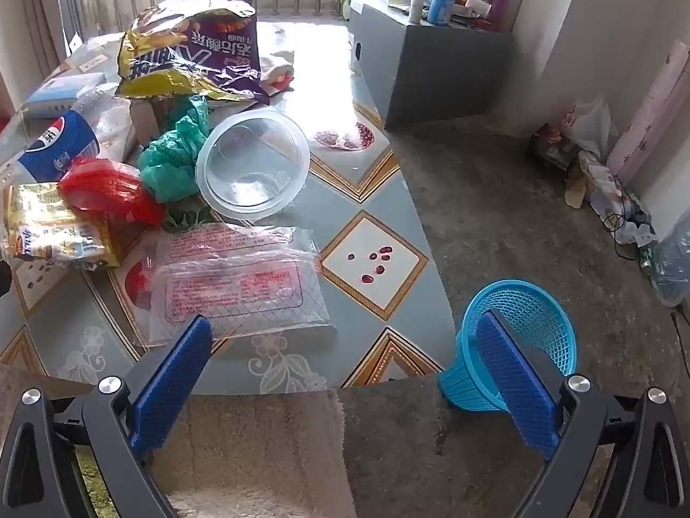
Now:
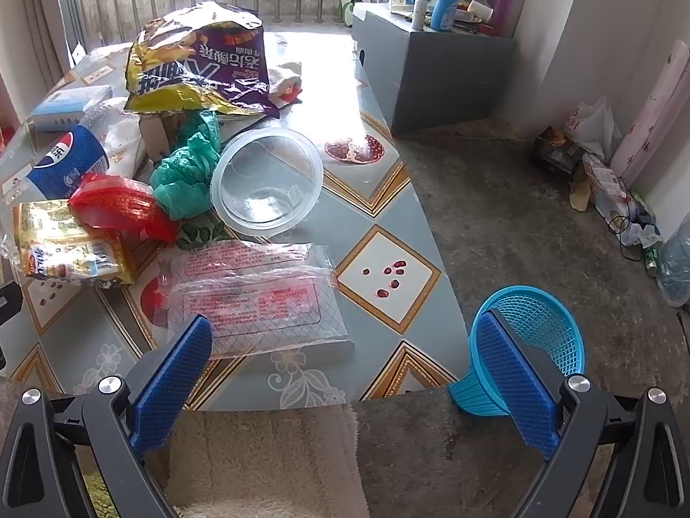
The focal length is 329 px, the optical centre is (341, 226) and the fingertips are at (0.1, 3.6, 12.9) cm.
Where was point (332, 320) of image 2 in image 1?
[314, 304]
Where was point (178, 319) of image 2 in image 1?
[160, 301]
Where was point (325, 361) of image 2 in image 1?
[307, 346]
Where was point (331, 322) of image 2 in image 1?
[313, 306]
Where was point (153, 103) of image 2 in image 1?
[144, 87]
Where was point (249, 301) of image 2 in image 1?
[232, 284]
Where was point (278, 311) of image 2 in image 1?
[260, 294]
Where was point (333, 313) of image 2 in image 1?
[316, 297]
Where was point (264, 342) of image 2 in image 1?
[245, 325]
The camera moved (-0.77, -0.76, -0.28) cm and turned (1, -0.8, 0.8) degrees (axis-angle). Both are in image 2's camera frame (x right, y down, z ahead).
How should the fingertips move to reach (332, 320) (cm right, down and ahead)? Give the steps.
In image 1: (314, 304)
Lens distortion: small
Corrected for the turn = (314, 304) rotated by (-1, 0.8, -0.8) degrees = (320, 310)
Disparity in x = 320 - 332 = -12 px
Pixels from centre = 320 - 341 = -21 px
Depth = (focal length * move right - pixels from centre * move ahead) / disparity = (329 * (-0.77) - (-21) * (-0.28)) / (-12) = (-253.33 - 5.88) / (-12) = -259.21 / (-12) = 21.6 cm
Right of the camera = (x - centre x) * depth / focal length = (332 - 341) * 21.6 / 329 = -0.6 cm
Down from the camera = (y - centre y) * depth / focal length = (320 - 226) * 21.6 / 329 = 6.2 cm
From the fingertips = (right, down, depth) - fingertips = (-0.6, 6.2, 21.6) - (0.1, 3.6, 12.9) = (-0.7, 2.6, 8.7) cm
If I closed now, would that point be between the fingertips? no
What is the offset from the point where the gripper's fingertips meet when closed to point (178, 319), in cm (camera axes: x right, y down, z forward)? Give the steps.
In image 1: (160, 301)
Lens distortion: too large to triangulate
Estimated depth ~ 20.3 cm
Right of the camera ~ -11.4 cm
Down from the camera ~ 6.5 cm
From the fingertips = (right, down, depth) - fingertips = (-11.4, 6.5, 20.3) - (0.1, 3.6, 12.9) = (-11.5, 2.9, 7.4) cm
If I closed now, would that point be between the fingertips? no
